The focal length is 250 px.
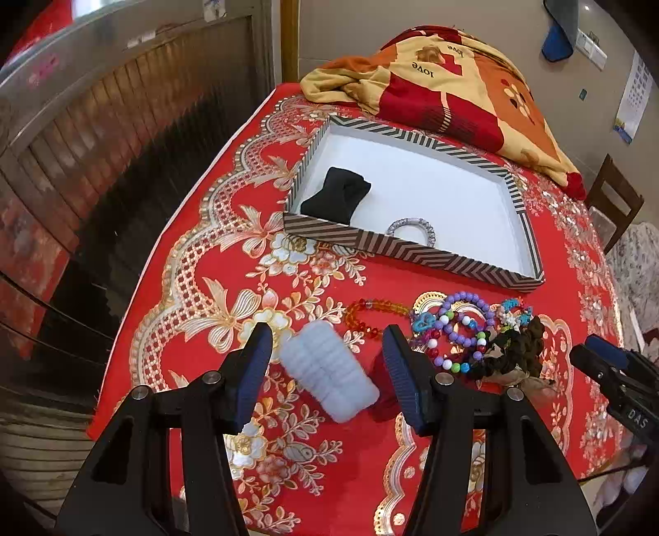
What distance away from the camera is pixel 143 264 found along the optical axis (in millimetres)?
355

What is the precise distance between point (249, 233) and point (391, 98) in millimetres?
378

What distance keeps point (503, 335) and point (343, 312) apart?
17.2 cm

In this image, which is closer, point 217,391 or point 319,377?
point 217,391

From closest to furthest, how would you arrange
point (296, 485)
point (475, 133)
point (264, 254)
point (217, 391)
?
point (217, 391) < point (296, 485) < point (264, 254) < point (475, 133)

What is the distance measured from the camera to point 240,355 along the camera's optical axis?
91 millimetres

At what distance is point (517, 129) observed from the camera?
392mm

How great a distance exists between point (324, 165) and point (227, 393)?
1.059 ft

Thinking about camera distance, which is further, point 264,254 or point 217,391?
point 264,254

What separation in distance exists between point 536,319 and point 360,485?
0.259m

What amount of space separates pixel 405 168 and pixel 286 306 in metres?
0.266

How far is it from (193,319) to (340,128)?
1.142ft

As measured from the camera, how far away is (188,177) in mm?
427

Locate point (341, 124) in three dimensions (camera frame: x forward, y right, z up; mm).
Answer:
(361, 25, 233)

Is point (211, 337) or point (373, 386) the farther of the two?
point (211, 337)

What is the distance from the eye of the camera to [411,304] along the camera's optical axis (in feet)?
0.808

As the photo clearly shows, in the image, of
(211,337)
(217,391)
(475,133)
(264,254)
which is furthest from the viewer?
(475,133)

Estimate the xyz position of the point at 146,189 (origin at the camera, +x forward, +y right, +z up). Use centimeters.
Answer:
(32.8, -29.5, 13.2)

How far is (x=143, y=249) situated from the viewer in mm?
349

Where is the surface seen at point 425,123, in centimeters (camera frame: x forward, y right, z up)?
(40.3, 19.1, 28.3)

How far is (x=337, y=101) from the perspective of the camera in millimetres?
434

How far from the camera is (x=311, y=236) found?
26.7 cm

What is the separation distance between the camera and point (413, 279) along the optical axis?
26.0 cm
